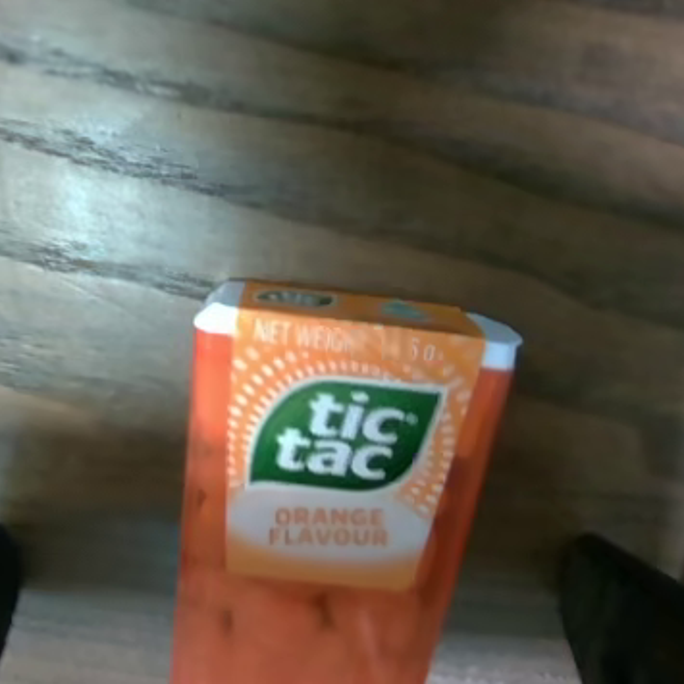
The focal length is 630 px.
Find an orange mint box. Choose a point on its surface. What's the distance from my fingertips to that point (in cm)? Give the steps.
Where the fingertips would meet: pixel (277, 570), depth ≈ 9.6 cm
Orange mint box: pixel (351, 386), depth ≈ 7.3 cm
Ahead = object depth − fingertip depth = 7.3 − 9.6 = -2.3 cm
Right of the fingertips ≈ 0.9 cm
Down from the fingertips ≈ -3.0 cm
Straight-line distance = √(ahead² + right² + down²) = √((-2.3)² + 0.9² + (-3.0)²) = 3.9 cm
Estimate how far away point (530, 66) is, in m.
0.08
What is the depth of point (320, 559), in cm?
8.0
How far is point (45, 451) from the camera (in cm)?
9.2
